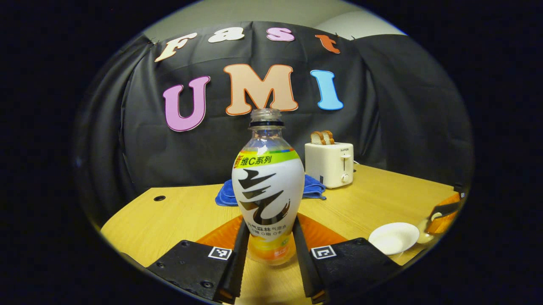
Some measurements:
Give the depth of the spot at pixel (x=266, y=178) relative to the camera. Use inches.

Roughly 3.4in.

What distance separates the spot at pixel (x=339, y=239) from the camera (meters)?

The depth is 0.078m.

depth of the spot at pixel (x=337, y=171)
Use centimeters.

That's 39.9cm.

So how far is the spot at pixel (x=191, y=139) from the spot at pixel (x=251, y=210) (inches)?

It comes to 23.6in.

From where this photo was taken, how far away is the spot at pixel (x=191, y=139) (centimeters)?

Roughly 55.7cm.

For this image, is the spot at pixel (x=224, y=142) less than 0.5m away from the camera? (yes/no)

no

